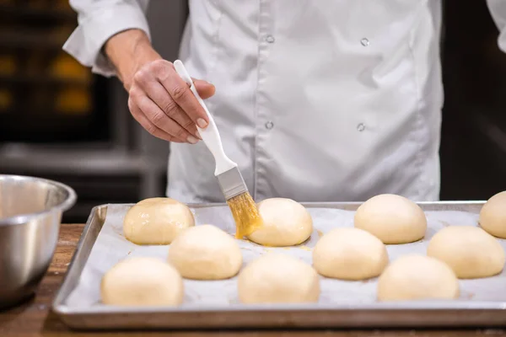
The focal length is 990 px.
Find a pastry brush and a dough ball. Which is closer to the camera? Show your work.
Pastry brush: at (226, 169), depth ≈ 114.2 cm
Dough ball: at (142, 284), depth ≈ 98.5 cm
Comparison: 98.5 < 114.2
Closer: dough ball
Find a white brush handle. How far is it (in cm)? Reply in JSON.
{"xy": [211, 128], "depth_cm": 114.1}
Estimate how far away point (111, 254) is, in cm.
112.4
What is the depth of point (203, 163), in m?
1.328
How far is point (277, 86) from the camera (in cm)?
127.5
